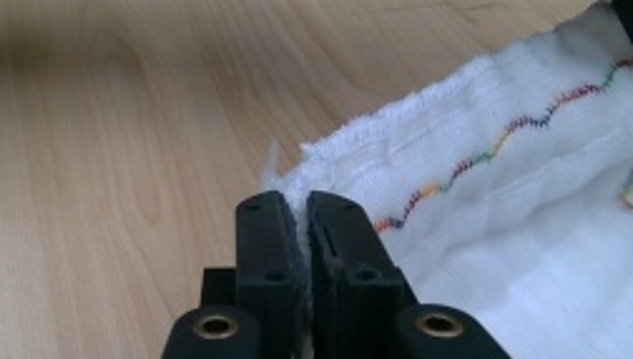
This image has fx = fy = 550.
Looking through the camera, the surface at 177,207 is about 218 mm away.
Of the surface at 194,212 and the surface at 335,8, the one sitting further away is the surface at 335,8.
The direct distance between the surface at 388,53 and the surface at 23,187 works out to 204 mm.
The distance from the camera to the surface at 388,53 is 316 mm.
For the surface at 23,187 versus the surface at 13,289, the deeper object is the surface at 23,187.
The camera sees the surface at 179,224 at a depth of 213 mm.
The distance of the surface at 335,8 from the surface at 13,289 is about 240 mm.
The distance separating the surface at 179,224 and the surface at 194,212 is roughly 9 mm.
